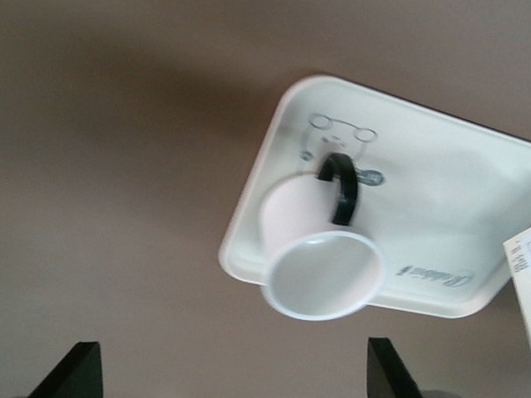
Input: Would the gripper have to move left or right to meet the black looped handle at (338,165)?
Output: Right, judging by the image.
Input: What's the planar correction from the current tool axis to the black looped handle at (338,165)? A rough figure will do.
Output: Shift 6cm right and 6cm up.
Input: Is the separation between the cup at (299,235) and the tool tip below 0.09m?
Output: no
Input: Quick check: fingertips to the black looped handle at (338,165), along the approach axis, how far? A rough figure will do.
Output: 18cm along the approach axis.
